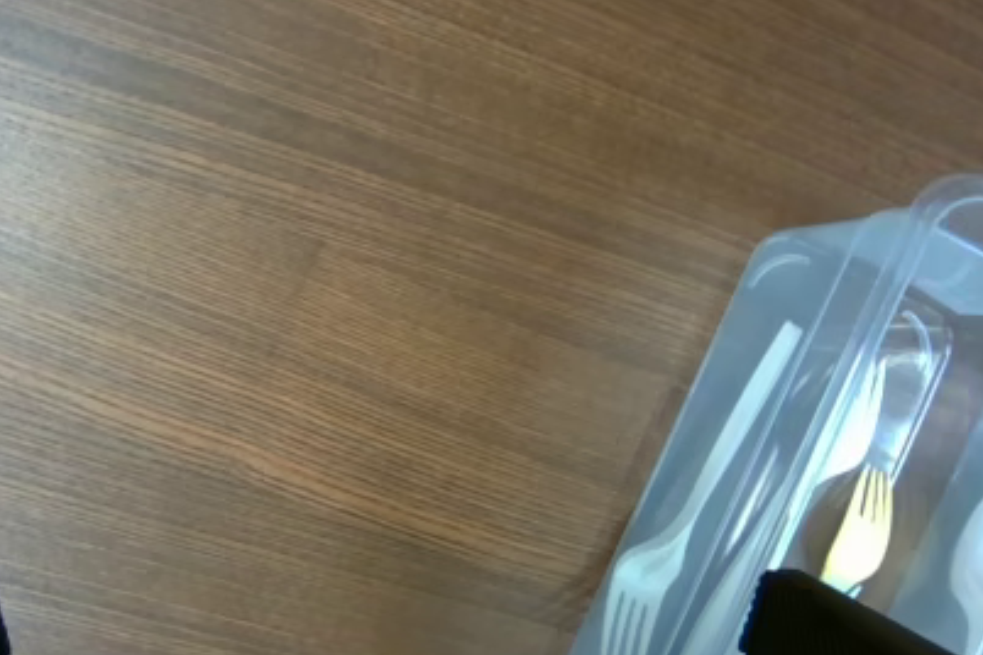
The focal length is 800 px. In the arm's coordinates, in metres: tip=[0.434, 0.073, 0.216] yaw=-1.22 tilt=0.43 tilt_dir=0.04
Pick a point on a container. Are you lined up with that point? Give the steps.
Container: at (937, 348)
Where the gripper would land: (300, 383)
Gap right in the image ≈ 0.287 m
Gap up in the image ≈ 0.015 m
Image right, in the arm's axes = (cos(yaw), sin(yaw)) = (cos(-1.22), sin(-1.22)) = (0.344, -0.939)
Image up, in the arm's axes = (-sin(yaw), cos(yaw)) = (0.939, 0.344)
Move = gap right · image right + gap up · image up = 0.287 · (0.344, -0.939) + 0.015 · (0.939, 0.344) = (0.113, -0.264) m
New position = tip + move = (0.434, 0.073) + (0.113, -0.264) = (0.547, -0.191) m
Distance to move = √(0.113² + (-0.264)²) = 0.287 m
Lined up (within 0.02 m)? 0.287 ≥ 0.02, so no
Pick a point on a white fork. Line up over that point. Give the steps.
White fork: at (644, 570)
Where the gripper would land: (300, 383)
Gap right in the image ≈ 0.150 m
Gap up in the image ≈ -0.084 m
Image right, in the arm's axes = (cos(yaw), sin(yaw)) = (cos(-1.22), sin(-1.22)) = (0.344, -0.939)
Image up, in the arm's axes = (-sin(yaw), cos(yaw)) = (0.939, 0.344)
Move = gap right · image right + gap up · image up = 0.150 · (0.344, -0.939) + (-0.084) · (0.939, 0.344) = (-0.027, -0.170) m
New position = tip + move = (0.434, 0.073) + (-0.027, -0.170) = (0.407, -0.097) m
Distance to move = √((-0.027)² + (-0.170)²) = 0.172 m
Lined up already (within 0.02 m)? 0.172 ≥ 0.02, so no
